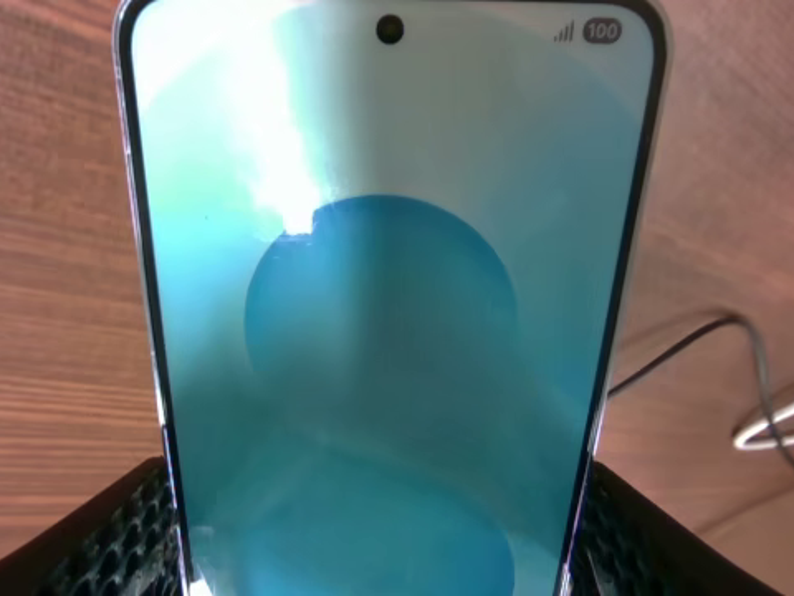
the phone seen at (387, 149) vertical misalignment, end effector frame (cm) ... up 5.9
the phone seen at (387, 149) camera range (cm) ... 6.9
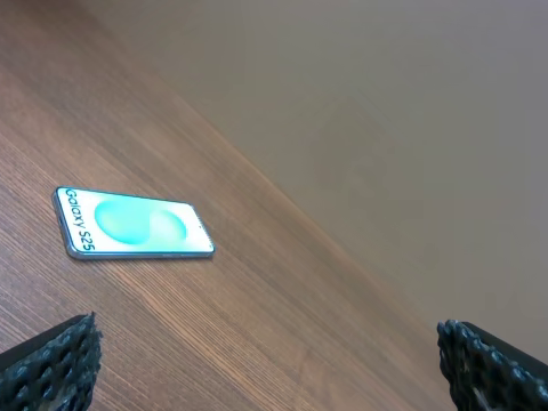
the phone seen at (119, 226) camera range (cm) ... 31.4
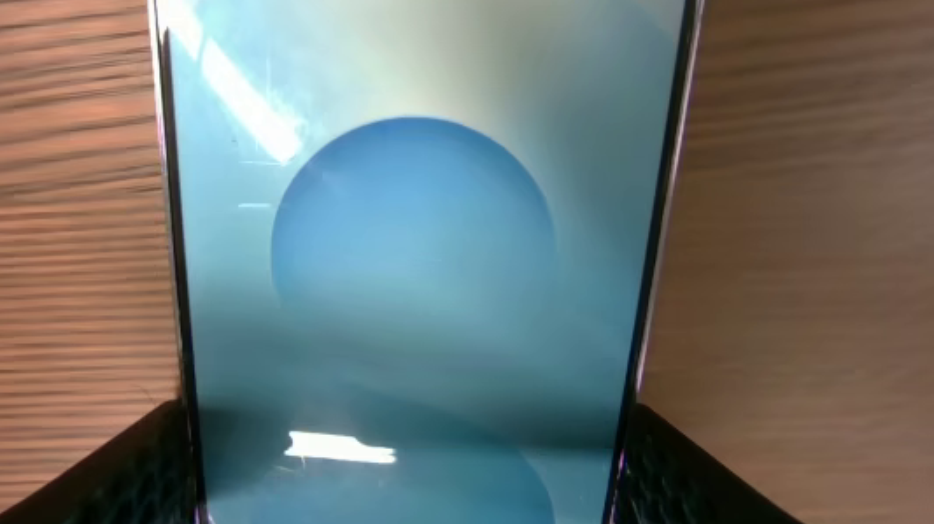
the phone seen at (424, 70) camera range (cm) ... 7.3
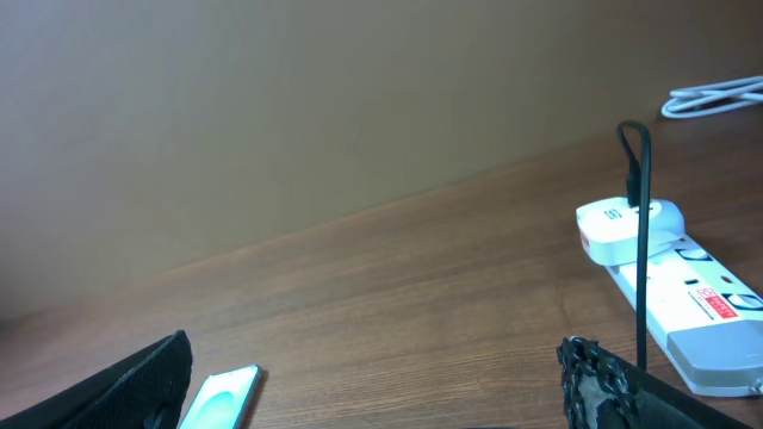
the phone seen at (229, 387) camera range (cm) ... 37.5
